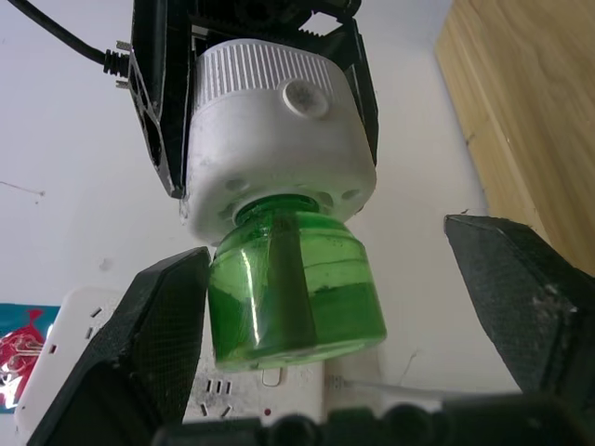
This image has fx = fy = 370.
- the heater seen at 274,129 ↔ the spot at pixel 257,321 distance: 4 centimetres.
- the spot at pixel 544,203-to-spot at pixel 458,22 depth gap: 18 centimetres.
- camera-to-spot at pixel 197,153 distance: 8 centimetres.
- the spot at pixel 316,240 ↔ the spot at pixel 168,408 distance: 5 centimetres.
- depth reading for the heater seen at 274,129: 8 centimetres.
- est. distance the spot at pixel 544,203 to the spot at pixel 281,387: 24 centimetres.
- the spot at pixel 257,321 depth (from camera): 8 centimetres.
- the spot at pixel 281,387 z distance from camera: 22 centimetres.
